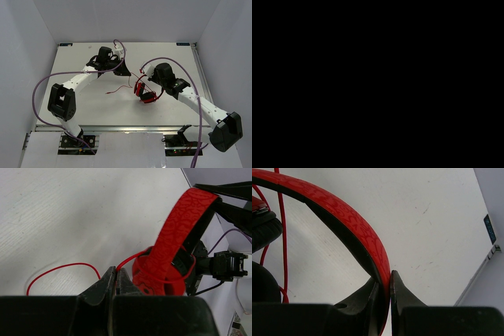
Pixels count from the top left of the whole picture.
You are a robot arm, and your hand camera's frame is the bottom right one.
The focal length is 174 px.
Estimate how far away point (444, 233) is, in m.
0.453
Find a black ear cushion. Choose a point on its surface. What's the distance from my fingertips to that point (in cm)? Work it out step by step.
Where the fingertips would meet: at (386, 273), depth ~ 14.9 cm
Black ear cushion: at (264, 229), depth ~ 12.1 cm
Forward = object depth - fingertip depth = 12.1 - 14.9 = -2.8 cm
Right of the fingertips ~ -8.5 cm
Down from the fingertips ~ -3.4 cm
Distance = sqrt(forward**2 + right**2 + down**2) = sqrt((-2.8)**2 + (-8.5)**2 + (-3.4)**2) = 9.6 cm
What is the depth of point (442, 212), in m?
0.443
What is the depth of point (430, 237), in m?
0.427
